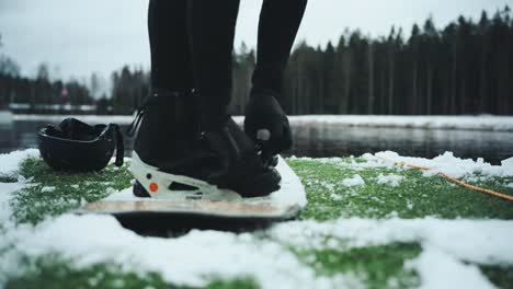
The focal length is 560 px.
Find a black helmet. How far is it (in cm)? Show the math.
Location: (80, 146)
Edges: (40, 145), (123, 146)
Size in the image = √((123 - 40)² + (146 - 145)²) = 83 px
True size ≈ 27.7 cm
Depth = focal length · true size / size in the image = 560 · 27.7 / 83 = 186.9 cm
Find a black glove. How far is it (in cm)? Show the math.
Location: (268, 125)
Edges: (254, 94), (278, 152)
Size in the image = √((278 - 254)² + (152 - 94)²) = 63 px
True size ≈ 13.4 cm
Depth = focal length · true size / size in the image = 560 · 13.4 / 63 = 119.1 cm
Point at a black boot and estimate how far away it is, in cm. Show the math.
Location: (196, 148)
Edges: (136, 117), (278, 187)
Size in the image = √((278 - 136)² + (187 - 117)²) = 158 px
True size ≈ 34.2 cm
Depth = focal length · true size / size in the image = 560 · 34.2 / 158 = 121.2 cm
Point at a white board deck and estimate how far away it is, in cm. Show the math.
Location: (213, 208)
Edges: (81, 210), (305, 197)
Size in the image = √((305 - 81)² + (210 - 197)²) = 224 px
True size ≈ 41.7 cm
Depth = focal length · true size / size in the image = 560 · 41.7 / 224 = 104.2 cm
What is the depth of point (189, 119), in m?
1.223
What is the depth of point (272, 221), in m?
0.994
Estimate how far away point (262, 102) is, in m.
1.215
